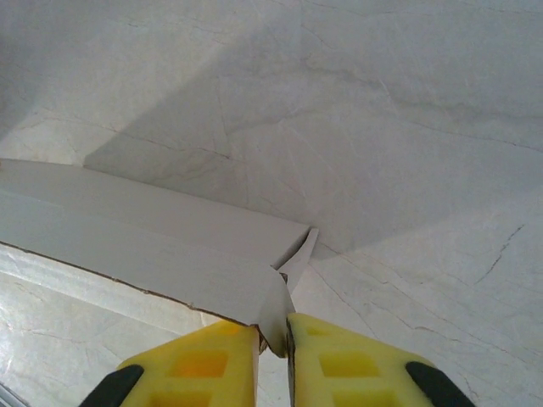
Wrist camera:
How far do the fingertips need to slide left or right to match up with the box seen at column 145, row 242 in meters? 0.038 m left
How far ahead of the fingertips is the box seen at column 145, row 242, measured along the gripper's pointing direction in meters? 0.017 m
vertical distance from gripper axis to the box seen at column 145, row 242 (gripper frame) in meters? 0.018 m up
